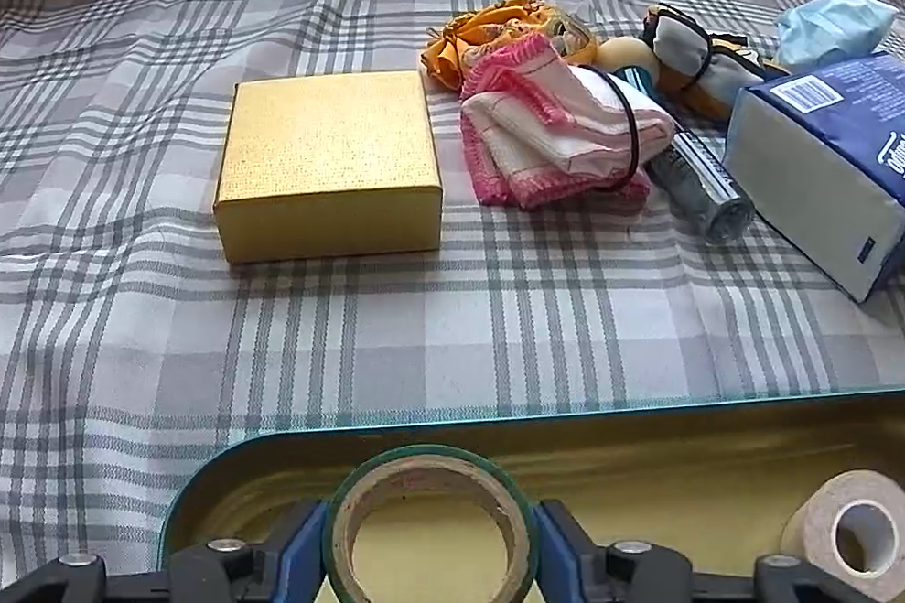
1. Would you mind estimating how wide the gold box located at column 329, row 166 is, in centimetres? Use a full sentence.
The width across the gold box located at column 329, row 166 works out to 8.5cm.
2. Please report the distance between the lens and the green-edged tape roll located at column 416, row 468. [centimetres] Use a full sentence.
The estimated depth of the green-edged tape roll located at column 416, row 468 from the camera is 13.9cm.
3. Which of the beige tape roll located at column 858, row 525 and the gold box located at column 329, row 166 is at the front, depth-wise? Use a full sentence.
Between the beige tape roll located at column 858, row 525 and the gold box located at column 329, row 166, the one closer to the camera is the beige tape roll.
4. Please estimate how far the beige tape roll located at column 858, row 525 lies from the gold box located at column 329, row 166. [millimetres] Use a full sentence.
The 3D distance between the beige tape roll located at column 858, row 525 and the gold box located at column 329, row 166 comes to 240mm.
